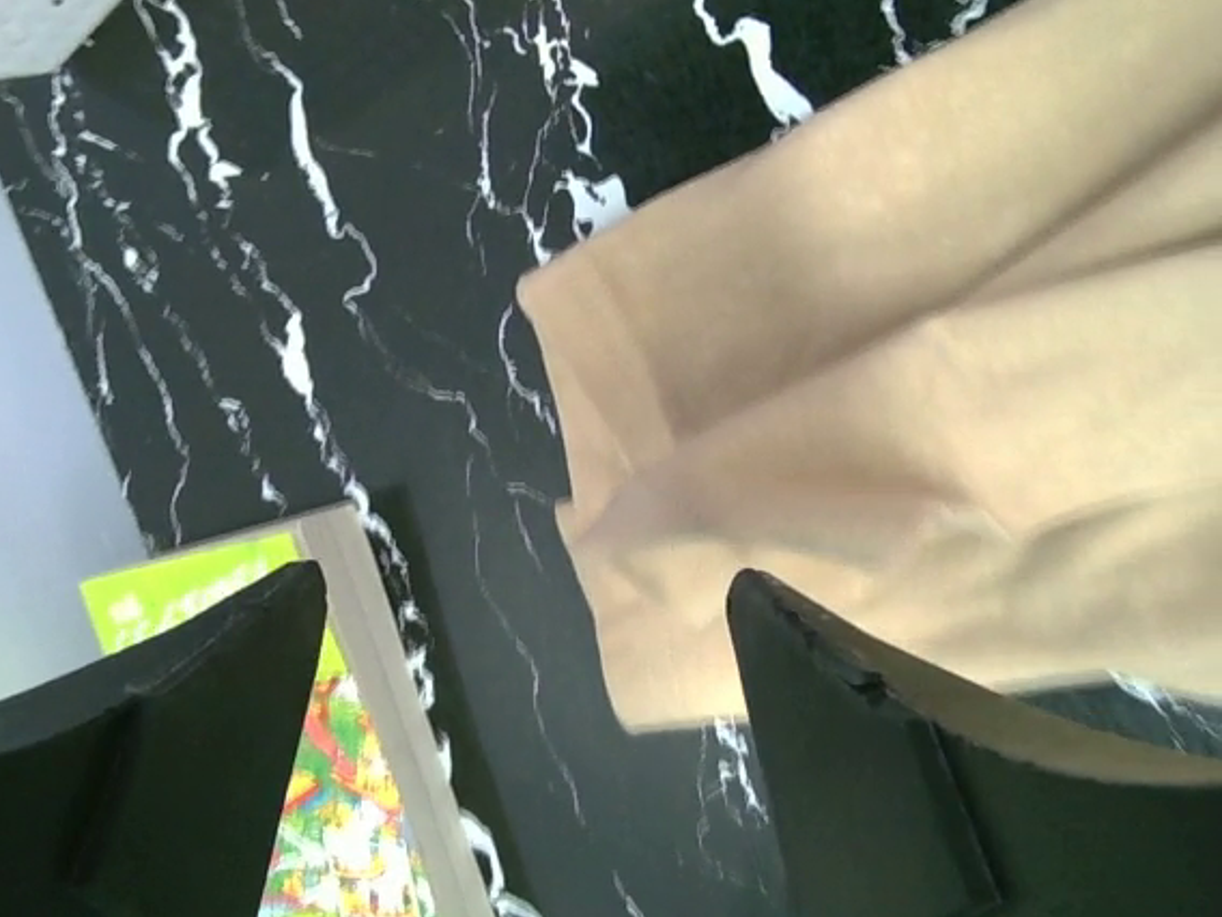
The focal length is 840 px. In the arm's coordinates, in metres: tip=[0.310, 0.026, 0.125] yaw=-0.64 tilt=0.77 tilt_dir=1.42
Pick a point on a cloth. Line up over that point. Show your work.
Cloth: at (893, 367)
Spot straight below the gripper: (640, 509)
Gap right in the image ≈ 0.056 m
Gap up in the image ≈ 0.038 m
Image right, in the arm's axes = (cos(yaw), sin(yaw)) = (cos(-0.64), sin(-0.64)) = (0.802, -0.597)
Image up, in the arm's axes = (-sin(yaw), cos(yaw)) = (0.597, 0.802)
Move = gap right × image right + gap up × image up = 0.056 × (0.802, -0.597) + 0.038 × (0.597, 0.802) = (0.068, -0.003) m
Goal = tip + move = (0.310, 0.026) + (0.068, -0.003) = (0.378, 0.023) m
Length of the move = √(0.068² + (-0.003)²) = 0.068 m
Lined up to begin with (within 0.02 m)? 0.068 ≥ 0.02, so no
